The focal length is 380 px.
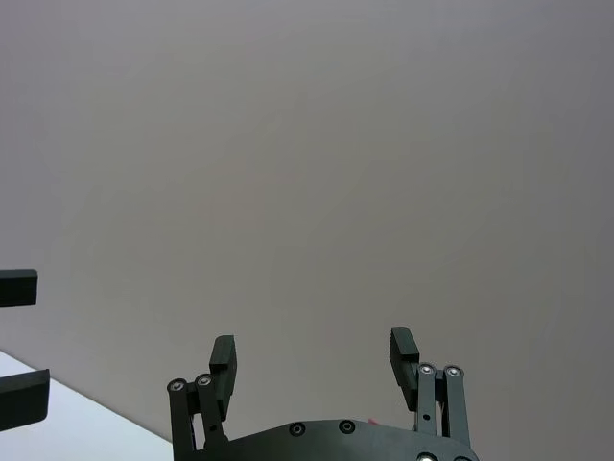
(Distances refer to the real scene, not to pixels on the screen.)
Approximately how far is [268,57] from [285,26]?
2.7 centimetres

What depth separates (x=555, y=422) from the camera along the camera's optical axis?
24.0 cm

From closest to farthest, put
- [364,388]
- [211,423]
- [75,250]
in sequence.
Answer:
[211,423] < [364,388] < [75,250]

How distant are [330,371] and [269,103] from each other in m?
0.22

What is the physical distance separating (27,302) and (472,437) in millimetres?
290

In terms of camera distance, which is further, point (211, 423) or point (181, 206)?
point (181, 206)

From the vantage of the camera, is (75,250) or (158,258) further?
(75,250)

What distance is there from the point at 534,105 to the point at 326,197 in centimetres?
15.1

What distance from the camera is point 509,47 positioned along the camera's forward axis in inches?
9.51

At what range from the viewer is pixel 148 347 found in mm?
368

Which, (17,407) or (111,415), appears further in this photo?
(111,415)

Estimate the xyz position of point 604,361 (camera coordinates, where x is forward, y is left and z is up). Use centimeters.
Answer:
(22.9, -18.3, -8.0)

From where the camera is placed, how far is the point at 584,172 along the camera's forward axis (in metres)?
0.23

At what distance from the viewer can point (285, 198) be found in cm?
30.7

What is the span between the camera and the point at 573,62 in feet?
0.75

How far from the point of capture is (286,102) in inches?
11.95

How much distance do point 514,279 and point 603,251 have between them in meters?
0.05

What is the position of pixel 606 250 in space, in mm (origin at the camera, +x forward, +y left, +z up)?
(226, -182, -12)

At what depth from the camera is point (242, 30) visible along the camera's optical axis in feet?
1.04

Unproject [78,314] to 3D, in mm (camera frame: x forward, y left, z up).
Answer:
(402, 243, -90)

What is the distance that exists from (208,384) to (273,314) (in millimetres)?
180

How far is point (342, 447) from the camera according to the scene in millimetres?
90

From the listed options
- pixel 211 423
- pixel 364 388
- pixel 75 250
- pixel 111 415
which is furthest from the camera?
pixel 75 250
